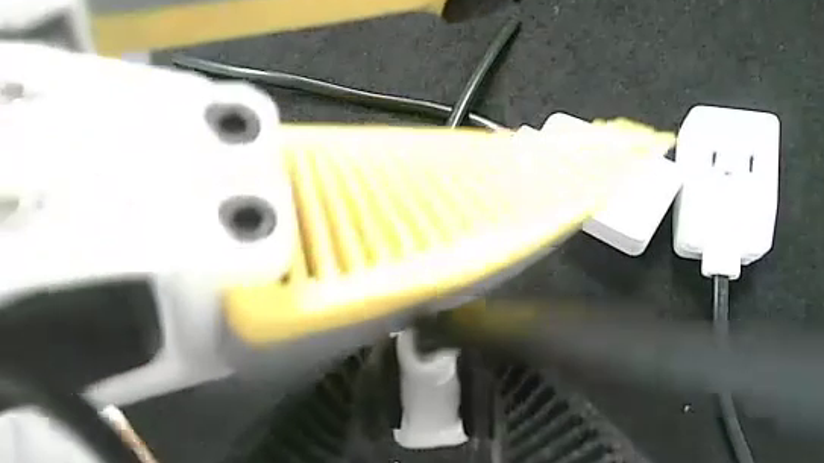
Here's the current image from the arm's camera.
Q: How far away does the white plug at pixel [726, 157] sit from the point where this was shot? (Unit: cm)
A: The camera sees the white plug at pixel [726, 157] at a depth of 22.9 cm.
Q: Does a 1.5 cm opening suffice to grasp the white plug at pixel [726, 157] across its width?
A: no
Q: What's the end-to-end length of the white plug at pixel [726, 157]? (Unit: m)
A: The object referred to as the white plug at pixel [726, 157] is roughly 0.058 m long.
